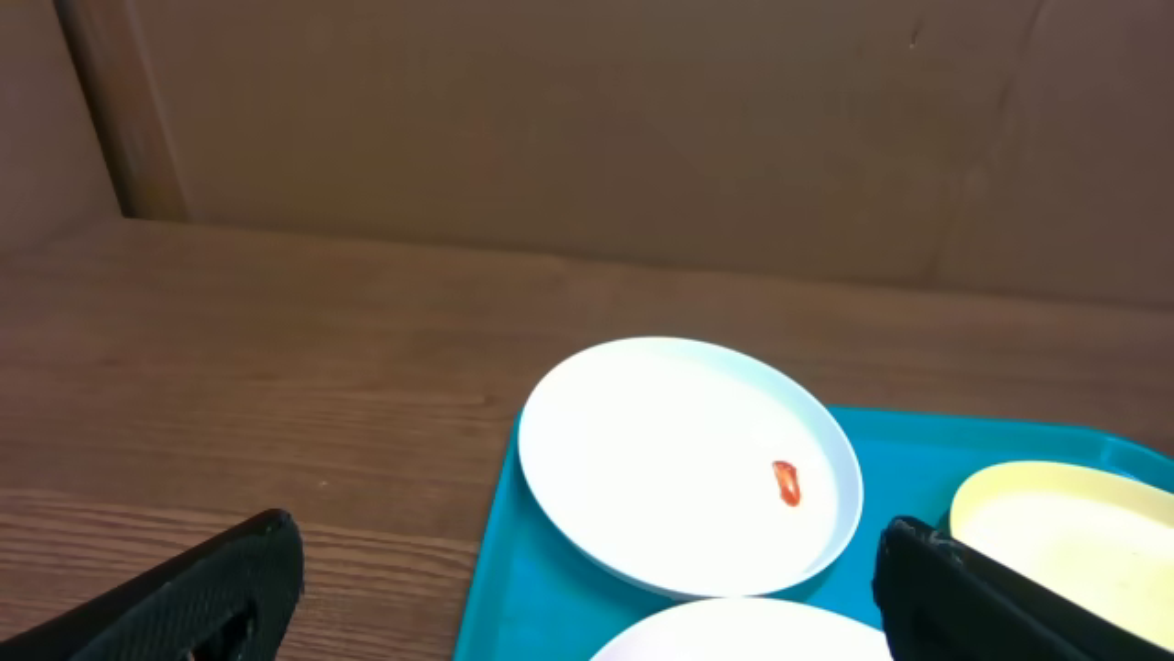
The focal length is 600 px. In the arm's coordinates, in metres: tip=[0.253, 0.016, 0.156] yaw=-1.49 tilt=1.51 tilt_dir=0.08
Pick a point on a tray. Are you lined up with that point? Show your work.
Tray: at (547, 606)
Spot straight below the gripper: below the image
Offset right in the image ~ -0.005 m
Offset up in the image ~ 0.105 m
Image right, in the arm's axes = (cos(yaw), sin(yaw)) = (cos(-1.49), sin(-1.49)) = (0.081, -0.997)
Image up, in the arm's axes = (-sin(yaw), cos(yaw)) = (0.997, 0.081)
Move = offset right * image right + offset up * image up = -0.005 * (0.081, -0.997) + 0.105 * (0.997, 0.081) = (0.104, 0.013) m
Target = tip + move = (0.253, 0.016) + (0.104, 0.013) = (0.357, 0.029) m
Distance to move = sqrt(0.104**2 + 0.013**2) = 0.105 m
Lined up (within 0.02 m)? 0.105 >= 0.02, so no
